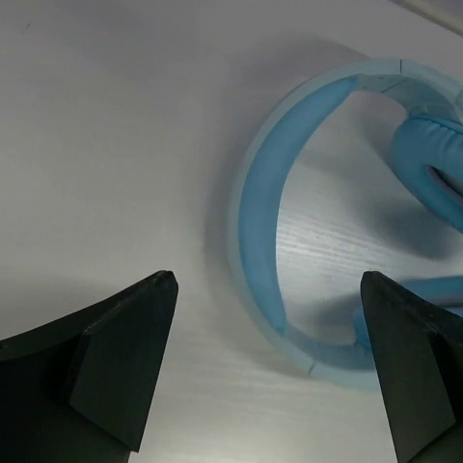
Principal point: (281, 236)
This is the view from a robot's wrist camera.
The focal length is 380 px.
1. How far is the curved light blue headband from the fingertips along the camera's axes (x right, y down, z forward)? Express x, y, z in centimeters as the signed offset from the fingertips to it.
(7.9, -9.4, 4.8)
